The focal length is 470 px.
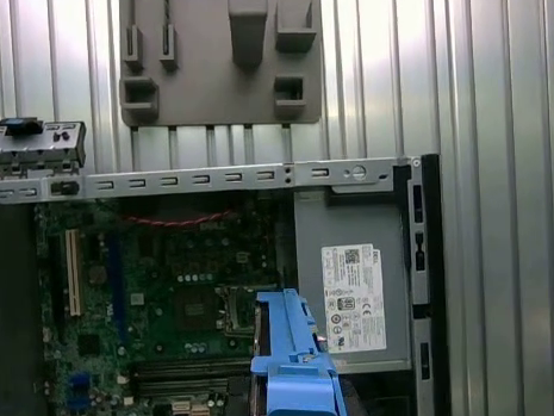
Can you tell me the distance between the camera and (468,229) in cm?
50.7

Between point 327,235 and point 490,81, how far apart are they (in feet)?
0.975

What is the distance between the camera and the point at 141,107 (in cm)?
44.6

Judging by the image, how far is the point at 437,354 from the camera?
0.334 metres

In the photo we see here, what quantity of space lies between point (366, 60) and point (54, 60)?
32.6cm

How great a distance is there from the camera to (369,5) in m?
0.502

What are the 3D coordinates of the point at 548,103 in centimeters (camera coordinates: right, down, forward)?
(29.0, -11.2, 51.3)

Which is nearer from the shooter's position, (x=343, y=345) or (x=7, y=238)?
(x=343, y=345)

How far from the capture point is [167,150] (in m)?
0.489

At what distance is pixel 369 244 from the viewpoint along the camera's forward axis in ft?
1.122

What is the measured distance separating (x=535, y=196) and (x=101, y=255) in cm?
45.9

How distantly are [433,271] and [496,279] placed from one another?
21.9 centimetres

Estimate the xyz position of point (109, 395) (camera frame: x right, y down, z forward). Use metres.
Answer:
(-0.172, 0.191, 0.468)

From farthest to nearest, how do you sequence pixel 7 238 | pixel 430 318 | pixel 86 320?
pixel 86 320 > pixel 7 238 > pixel 430 318

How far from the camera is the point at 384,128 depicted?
0.502m

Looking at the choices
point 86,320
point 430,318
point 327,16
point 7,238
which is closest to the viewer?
point 430,318

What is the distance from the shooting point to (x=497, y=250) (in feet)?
1.668

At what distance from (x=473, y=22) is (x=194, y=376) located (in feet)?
1.547

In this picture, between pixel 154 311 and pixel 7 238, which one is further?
pixel 154 311

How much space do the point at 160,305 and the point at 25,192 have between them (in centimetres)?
20.0

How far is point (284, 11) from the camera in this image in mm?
488

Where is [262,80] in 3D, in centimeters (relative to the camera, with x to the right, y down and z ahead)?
(-1.5, -13.1, 48.9)
